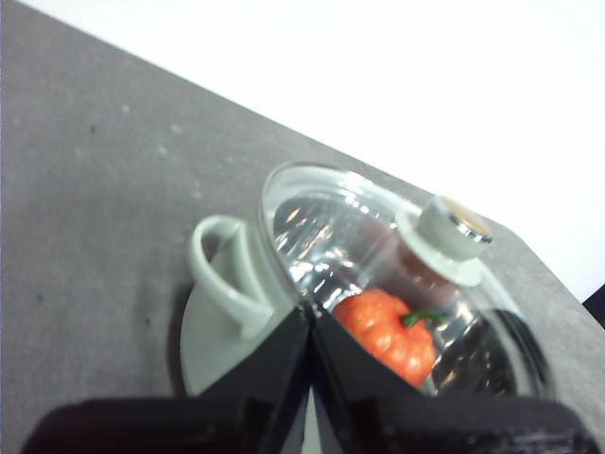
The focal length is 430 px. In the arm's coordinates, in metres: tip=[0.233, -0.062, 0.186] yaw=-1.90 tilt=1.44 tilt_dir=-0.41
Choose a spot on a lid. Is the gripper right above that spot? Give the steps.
Lid: pixel (423, 246)
Where the gripper would land: below the picture
Offset right in the picture ≈ 0.088 m
Offset up in the picture ≈ 0.126 m
Picture right, in the arm's axes = (cos(yaw), sin(yaw)) = (cos(-1.90), sin(-1.90)) = (-0.323, -0.946)
Picture up, in the arm's axes = (-sin(yaw), cos(yaw)) = (0.946, -0.323)
Move = offset right * picture right + offset up * picture up = 0.088 * (-0.323, -0.946) + 0.126 * (0.946, -0.323) = (0.091, -0.124) m
Goal = tip + move = (0.233, -0.062) + (0.091, -0.124) = (0.324, -0.186) m
Length of the move = sqrt(0.091^2 + (-0.124)^2) = 0.154 m
Lined up (within 0.02 m)? 0.154 >= 0.02, so no
